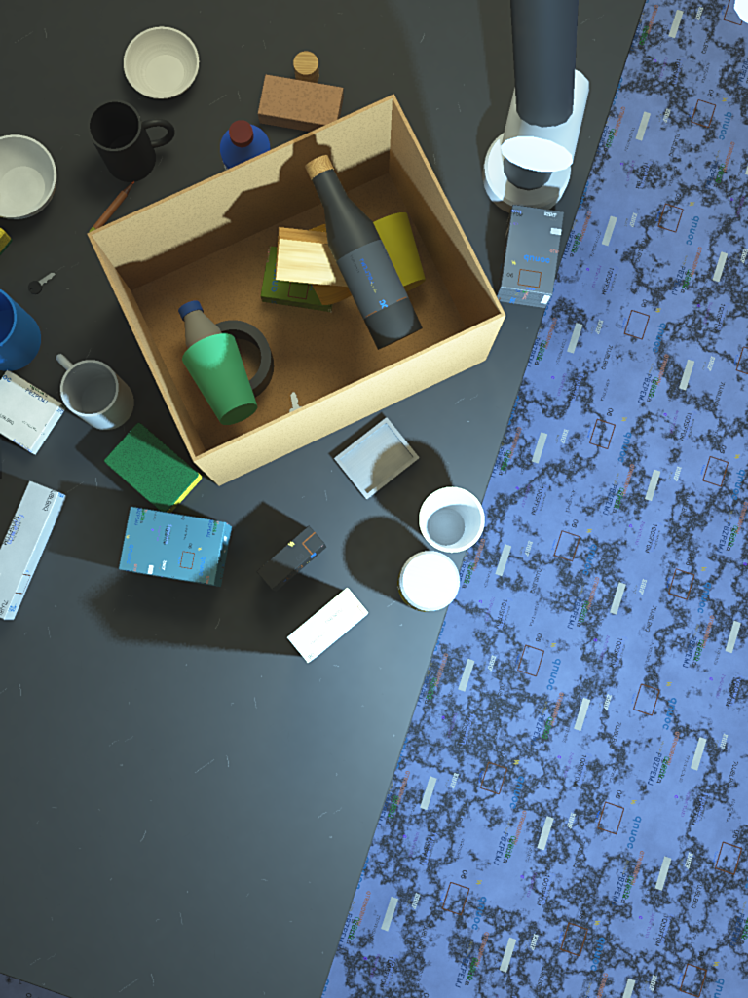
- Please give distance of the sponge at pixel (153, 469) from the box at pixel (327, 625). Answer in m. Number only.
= 0.35
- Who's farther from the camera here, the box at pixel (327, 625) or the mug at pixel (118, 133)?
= mug
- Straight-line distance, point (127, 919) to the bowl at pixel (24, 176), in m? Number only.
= 1.01
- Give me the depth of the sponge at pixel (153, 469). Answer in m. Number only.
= 1.45
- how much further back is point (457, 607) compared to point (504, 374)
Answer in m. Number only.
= 0.70
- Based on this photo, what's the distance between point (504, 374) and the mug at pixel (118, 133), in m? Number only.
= 0.63
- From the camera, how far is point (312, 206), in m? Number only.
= 1.52
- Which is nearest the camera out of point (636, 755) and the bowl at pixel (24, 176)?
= bowl at pixel (24, 176)
